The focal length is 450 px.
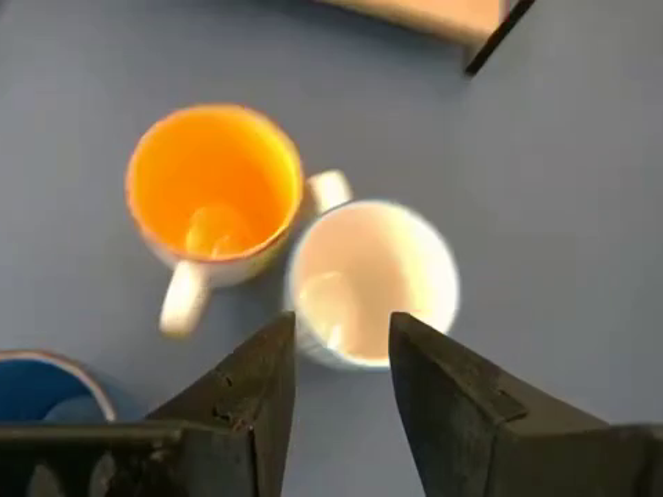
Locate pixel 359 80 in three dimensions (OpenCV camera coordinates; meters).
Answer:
(0.023, -0.141, 0.379)

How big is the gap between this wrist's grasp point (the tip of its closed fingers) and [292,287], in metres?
0.100

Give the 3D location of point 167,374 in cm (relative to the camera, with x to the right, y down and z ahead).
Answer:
(-10.4, 8.0, 27.7)

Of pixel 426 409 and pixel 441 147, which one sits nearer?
pixel 426 409

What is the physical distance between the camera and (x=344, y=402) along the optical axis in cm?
29.5

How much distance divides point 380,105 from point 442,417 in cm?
33.4

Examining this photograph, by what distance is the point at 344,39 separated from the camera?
38.9cm

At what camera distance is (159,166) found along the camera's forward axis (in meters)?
0.228

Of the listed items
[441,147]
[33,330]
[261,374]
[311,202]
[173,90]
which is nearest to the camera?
[261,374]

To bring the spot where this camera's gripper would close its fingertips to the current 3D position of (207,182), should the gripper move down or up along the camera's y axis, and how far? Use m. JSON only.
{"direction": "up", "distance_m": 0.060}

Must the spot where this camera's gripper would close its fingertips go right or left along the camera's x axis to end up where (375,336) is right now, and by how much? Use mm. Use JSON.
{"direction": "right", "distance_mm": 25}

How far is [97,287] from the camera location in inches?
11.16

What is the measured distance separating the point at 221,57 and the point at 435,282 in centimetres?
25.5

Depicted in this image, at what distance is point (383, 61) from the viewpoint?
0.390 metres

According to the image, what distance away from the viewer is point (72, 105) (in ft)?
1.044

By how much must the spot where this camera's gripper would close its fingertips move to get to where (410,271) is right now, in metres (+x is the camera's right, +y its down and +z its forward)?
(0.041, -0.007, 0.146)

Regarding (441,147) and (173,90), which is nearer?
(173,90)

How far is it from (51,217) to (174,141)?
129mm

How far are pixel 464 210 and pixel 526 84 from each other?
14.9cm

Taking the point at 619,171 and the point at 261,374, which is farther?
the point at 619,171

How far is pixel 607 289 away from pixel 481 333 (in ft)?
0.386

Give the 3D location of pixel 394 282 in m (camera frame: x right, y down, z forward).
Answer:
(0.037, 0.020, 0.271)

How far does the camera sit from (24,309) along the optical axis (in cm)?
27.0

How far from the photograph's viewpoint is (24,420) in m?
0.230

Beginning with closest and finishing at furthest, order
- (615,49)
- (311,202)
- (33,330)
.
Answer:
(311,202) < (33,330) < (615,49)

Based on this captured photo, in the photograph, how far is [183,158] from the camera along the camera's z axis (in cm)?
23.9

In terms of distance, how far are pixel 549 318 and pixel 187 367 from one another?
26.5cm
